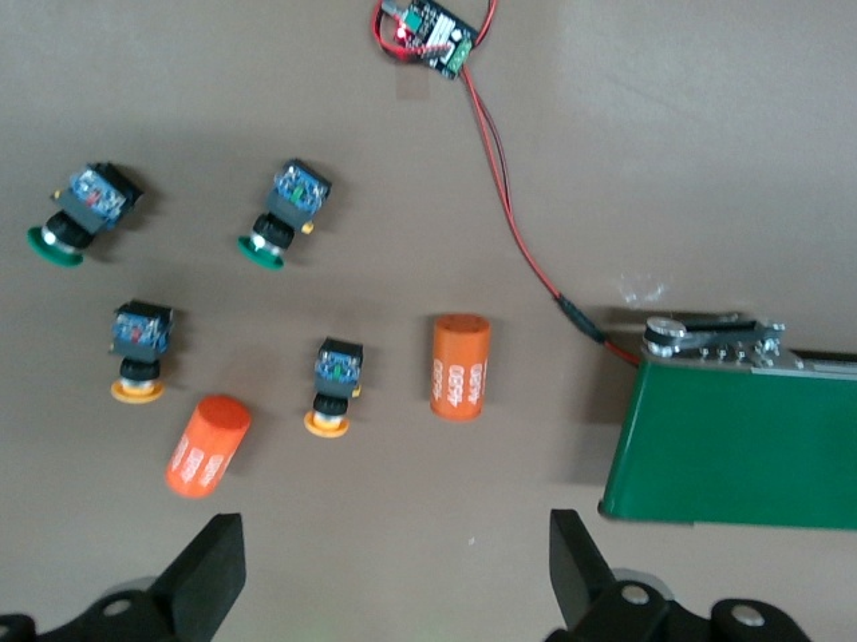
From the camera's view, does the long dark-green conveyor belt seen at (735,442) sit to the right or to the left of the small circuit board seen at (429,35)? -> Right
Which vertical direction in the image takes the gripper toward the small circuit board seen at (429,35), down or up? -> Up
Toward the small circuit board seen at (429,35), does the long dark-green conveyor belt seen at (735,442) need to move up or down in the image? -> Up
